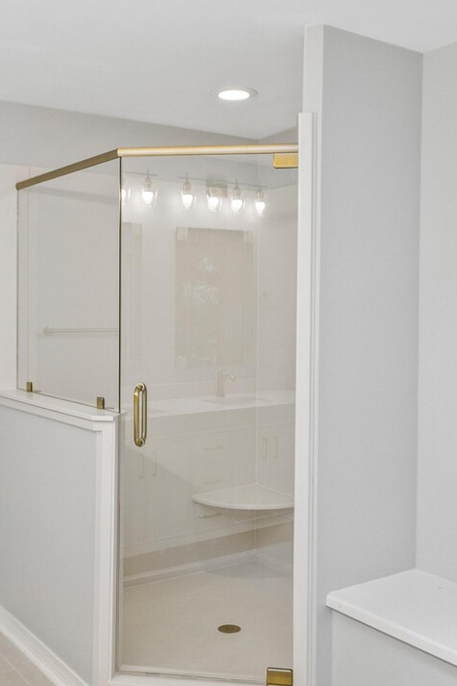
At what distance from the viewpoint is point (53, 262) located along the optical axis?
10.3 feet

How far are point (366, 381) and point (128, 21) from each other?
4.39 ft

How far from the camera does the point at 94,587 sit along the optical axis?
2.64m

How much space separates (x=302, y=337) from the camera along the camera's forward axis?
8.10ft

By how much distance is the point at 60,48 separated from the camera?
2663 mm

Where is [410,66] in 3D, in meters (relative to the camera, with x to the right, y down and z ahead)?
(0.60, -0.92, 2.68)

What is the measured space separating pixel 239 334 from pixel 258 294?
5.6 inches

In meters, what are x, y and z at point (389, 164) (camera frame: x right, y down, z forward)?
(0.53, -0.59, 2.63)

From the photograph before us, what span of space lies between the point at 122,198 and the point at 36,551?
142 centimetres

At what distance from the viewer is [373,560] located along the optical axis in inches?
103

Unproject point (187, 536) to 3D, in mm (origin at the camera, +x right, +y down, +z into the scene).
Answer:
(-136, 639, 2583)

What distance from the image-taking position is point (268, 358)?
2532 millimetres

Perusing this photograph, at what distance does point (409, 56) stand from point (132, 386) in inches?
56.3

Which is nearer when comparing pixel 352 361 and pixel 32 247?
pixel 352 361

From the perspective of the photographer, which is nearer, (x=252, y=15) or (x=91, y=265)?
(x=252, y=15)

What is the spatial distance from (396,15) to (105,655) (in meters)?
2.21

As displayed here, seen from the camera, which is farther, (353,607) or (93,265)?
(93,265)

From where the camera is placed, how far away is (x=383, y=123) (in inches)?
103

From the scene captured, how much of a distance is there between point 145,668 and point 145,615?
172 mm

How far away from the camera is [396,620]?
2293 mm

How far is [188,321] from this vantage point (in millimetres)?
2550
